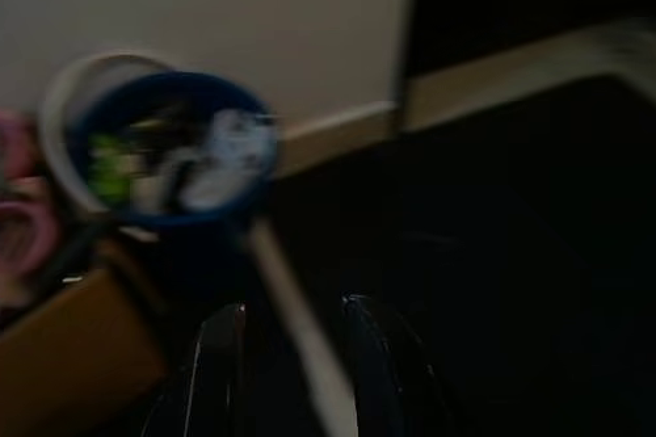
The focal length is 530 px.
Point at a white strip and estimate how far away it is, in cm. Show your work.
Location: (329, 389)
Opposite edges: (307, 379), (340, 366)
Size in the image = √((340 - 307)² + (379 - 366)²) = 35 px
Real size ≈ 5.7 cm
Depth = focal length · real size / size in the image = 530 · 5.7 / 35 = 86.3 cm
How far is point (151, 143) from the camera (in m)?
0.788
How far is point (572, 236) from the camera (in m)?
0.935
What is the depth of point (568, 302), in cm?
87.6
